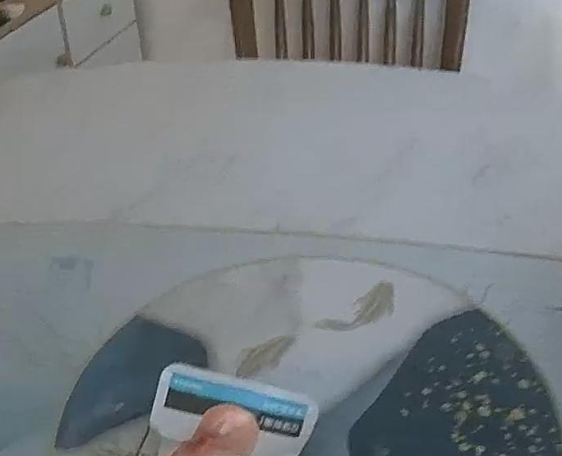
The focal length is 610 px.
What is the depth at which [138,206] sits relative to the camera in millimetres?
433

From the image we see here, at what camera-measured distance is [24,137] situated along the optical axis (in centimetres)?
55.4

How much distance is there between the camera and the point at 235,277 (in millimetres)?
362

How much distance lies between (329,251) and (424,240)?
2.41 inches

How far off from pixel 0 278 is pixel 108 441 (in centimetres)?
16.7

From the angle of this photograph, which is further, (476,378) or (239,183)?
(239,183)

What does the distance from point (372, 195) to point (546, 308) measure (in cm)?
14.8

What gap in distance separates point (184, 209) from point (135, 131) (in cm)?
14.3

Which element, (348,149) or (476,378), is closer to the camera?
(476,378)

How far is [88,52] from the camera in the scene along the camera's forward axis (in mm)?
1096

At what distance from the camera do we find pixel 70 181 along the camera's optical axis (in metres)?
0.474

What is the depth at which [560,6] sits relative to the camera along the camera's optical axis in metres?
1.091

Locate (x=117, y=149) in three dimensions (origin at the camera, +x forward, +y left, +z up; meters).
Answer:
(0.509, 0.138, 0.070)

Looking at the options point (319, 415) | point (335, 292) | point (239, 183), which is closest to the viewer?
point (319, 415)

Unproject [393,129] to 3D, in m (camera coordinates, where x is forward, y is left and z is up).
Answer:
(0.503, -0.092, 0.084)

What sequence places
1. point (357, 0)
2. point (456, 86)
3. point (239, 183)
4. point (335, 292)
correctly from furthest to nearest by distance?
point (357, 0)
point (456, 86)
point (239, 183)
point (335, 292)

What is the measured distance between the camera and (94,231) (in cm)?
41.3

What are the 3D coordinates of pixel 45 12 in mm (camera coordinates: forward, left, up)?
(940, 393, 377)

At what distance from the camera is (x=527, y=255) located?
36.5cm

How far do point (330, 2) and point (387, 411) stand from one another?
40.53 inches

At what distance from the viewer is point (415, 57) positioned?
46.87 inches

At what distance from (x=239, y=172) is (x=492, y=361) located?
0.792 feet

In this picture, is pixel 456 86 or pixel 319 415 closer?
pixel 319 415
